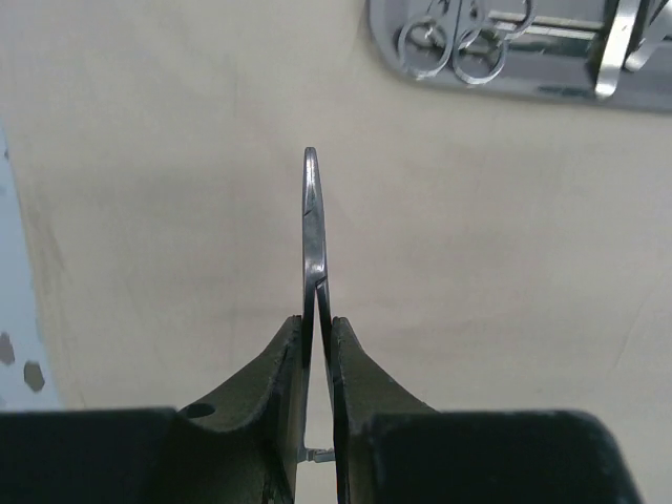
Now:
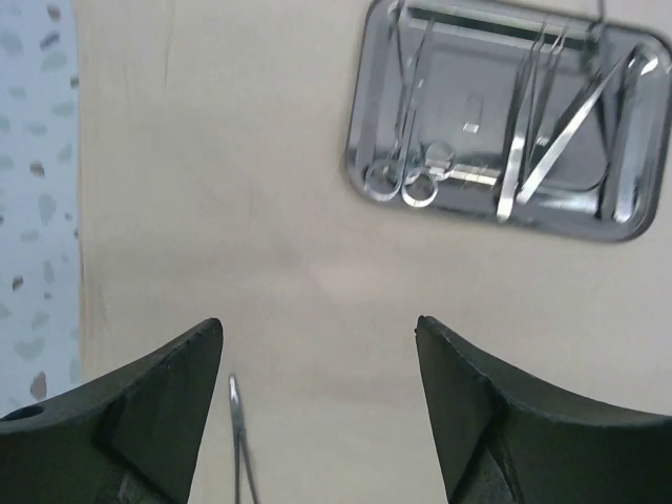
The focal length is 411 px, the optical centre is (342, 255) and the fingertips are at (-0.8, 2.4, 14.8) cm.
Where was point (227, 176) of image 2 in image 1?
[197, 56]
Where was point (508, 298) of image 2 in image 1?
[603, 211]
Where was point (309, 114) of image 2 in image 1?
out of view
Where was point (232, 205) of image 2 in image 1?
[208, 99]
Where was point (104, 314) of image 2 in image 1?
[59, 258]
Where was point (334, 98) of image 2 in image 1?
out of view
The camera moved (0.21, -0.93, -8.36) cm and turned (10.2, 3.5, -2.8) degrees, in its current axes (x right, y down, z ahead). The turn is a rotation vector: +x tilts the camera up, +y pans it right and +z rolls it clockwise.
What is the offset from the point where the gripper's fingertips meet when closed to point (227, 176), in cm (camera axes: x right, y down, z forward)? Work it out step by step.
In image 1: (197, 56)
Lens distortion: small
Corrected for the turn = (197, 56) rotated by (-10.2, -3.5, 2.8) degrees = (187, 130)
Parallax in y = 130 - 176 = -46 px
Pixels from centre = 130 - 255 = -125 px
Depth = (focal length * move down - pixels from centre * move ahead) / parallax = (411 * (-0.93) - (-125) * (-8.36)) / (-46) = (-382.23 - 1045) / (-46) = -1427.23 / (-46) = 31.0 cm
Right of the camera = (x - centre x) * depth / focal length = (227 - 342) * 31.0 / 411 = -8.7 cm
Down from the camera = (y - centre y) * depth / focal length = (176 - 255) * 31.0 / 411 = -6.0 cm
From the fingertips = (right, down, depth) - fingertips = (-8.7, -6.0, 31.0) - (-0.8, 2.4, 14.8) = (-7.9, -8.4, 16.2) cm
Between the fingers? no
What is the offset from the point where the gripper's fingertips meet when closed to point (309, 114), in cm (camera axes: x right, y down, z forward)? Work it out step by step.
In image 1: out of view, so can't triangulate
Estimated depth: about 30.3 cm
Right of the camera = (x - centre x) * depth / focal length = (309 - 342) * 30.3 / 411 = -2.4 cm
Down from the camera = (y - centre y) * depth / focal length = (114 - 255) * 30.3 / 411 = -10.4 cm
From the fingertips = (right, down, depth) - fingertips = (-2.4, -10.4, 30.3) - (-0.8, 2.4, 14.8) = (-1.6, -12.8, 15.5) cm
Between the fingers? no
